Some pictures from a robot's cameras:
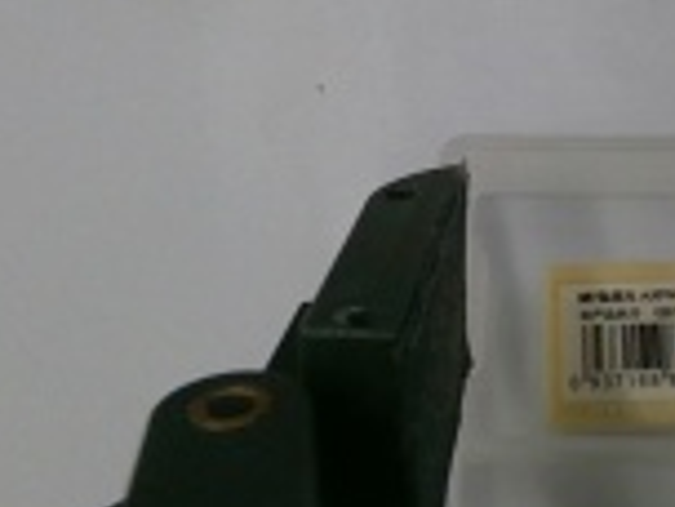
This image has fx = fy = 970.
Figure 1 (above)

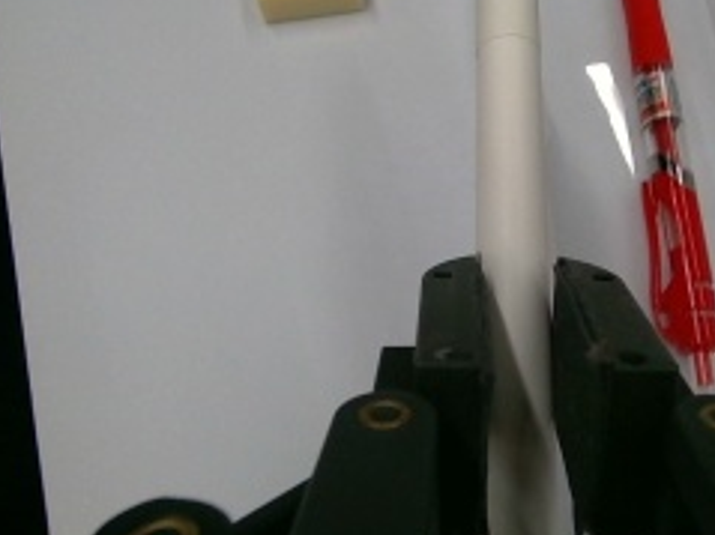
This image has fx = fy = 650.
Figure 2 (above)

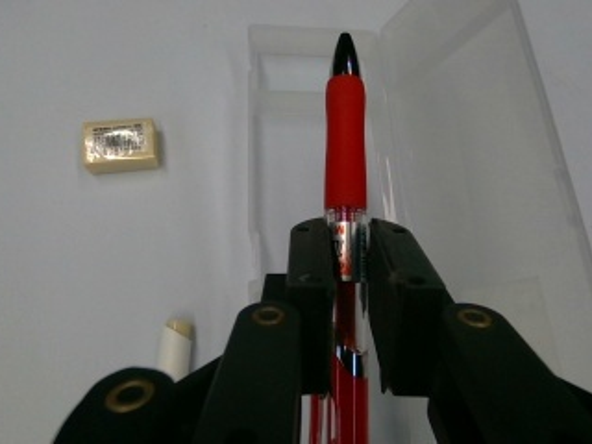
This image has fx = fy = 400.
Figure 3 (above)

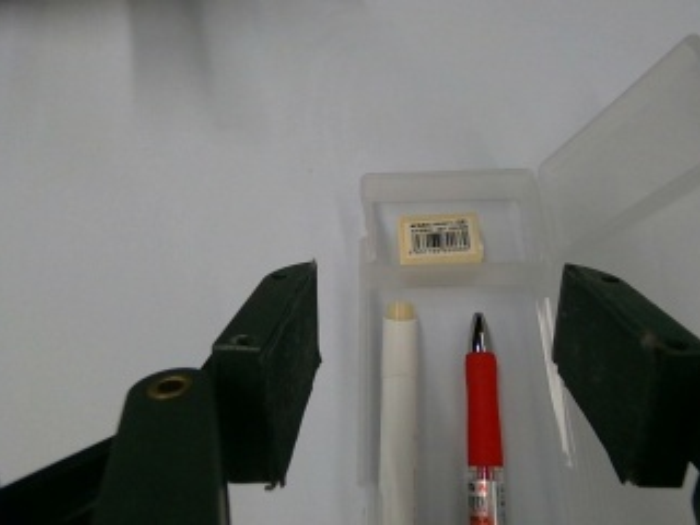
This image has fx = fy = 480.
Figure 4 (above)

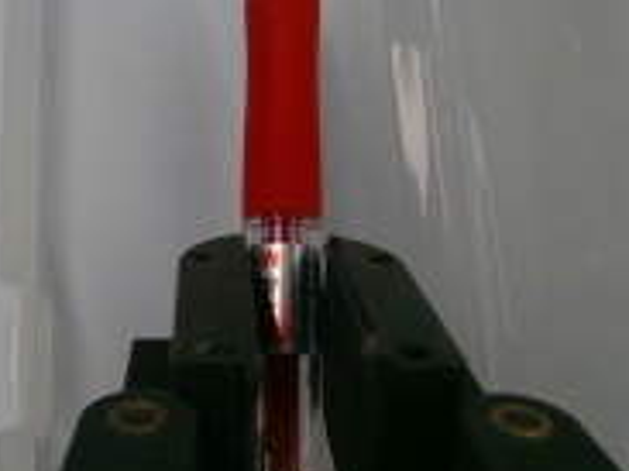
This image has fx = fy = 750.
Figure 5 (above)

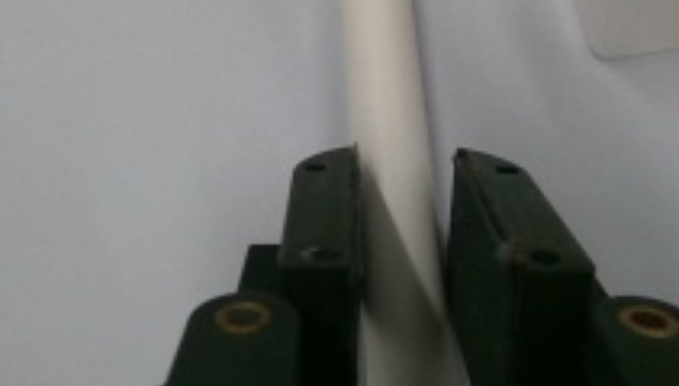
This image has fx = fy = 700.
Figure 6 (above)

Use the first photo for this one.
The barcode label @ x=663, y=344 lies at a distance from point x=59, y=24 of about 12.2 cm.
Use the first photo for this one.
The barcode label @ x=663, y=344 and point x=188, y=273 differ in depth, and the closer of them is the barcode label @ x=663, y=344.
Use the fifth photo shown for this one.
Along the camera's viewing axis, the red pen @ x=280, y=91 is 9.0 cm out.
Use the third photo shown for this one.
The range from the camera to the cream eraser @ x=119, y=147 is 19.1 cm.
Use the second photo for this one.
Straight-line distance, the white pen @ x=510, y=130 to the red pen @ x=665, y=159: 9.7 cm.
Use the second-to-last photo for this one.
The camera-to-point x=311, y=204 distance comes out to 9.2 cm.
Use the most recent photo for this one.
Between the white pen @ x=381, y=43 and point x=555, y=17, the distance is 3.3 cm.
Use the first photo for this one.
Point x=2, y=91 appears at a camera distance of 18.3 cm.
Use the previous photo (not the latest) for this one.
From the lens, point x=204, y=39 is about 14.1 cm away.
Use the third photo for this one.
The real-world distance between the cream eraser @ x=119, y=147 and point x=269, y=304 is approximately 15.2 cm.
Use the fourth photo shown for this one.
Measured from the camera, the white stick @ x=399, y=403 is 16.6 cm away.
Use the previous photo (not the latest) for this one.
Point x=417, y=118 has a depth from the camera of 14.6 cm.
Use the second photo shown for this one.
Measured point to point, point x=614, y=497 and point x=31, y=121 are 20.0 cm apart.
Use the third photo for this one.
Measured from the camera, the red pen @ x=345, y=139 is 9.0 cm away.
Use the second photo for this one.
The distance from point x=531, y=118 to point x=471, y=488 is 5.5 cm.
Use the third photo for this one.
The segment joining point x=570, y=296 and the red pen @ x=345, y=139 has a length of 17.6 cm.
